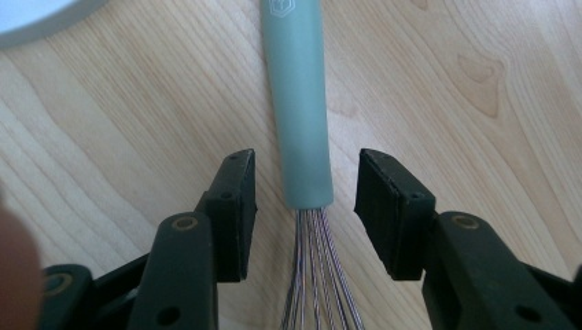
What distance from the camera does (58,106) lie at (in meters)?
0.132

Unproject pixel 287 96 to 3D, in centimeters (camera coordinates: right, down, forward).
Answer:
(-0.1, -2.8, 12.3)

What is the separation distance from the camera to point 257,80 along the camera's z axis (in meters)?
0.140

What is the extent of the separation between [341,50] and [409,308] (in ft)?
0.471

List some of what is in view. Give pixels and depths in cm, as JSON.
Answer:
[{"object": "whisk", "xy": [297, 103], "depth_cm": 12.1}]

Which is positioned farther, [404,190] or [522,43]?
[522,43]

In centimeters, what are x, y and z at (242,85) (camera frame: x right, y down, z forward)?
(-2.2, -3.7, 13.9)

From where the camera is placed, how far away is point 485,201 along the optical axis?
6.36 inches

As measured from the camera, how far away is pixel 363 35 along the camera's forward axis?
142mm

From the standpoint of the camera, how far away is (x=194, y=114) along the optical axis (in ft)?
0.455

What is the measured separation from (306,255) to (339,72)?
90mm

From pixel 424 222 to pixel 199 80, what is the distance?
111 mm

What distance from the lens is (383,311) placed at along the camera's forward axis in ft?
0.540

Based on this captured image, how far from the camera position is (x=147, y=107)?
136 mm

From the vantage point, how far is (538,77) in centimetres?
15.5

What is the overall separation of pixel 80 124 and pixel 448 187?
0.183 metres

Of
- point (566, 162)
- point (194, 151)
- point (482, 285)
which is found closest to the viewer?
point (482, 285)

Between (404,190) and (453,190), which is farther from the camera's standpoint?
(453,190)
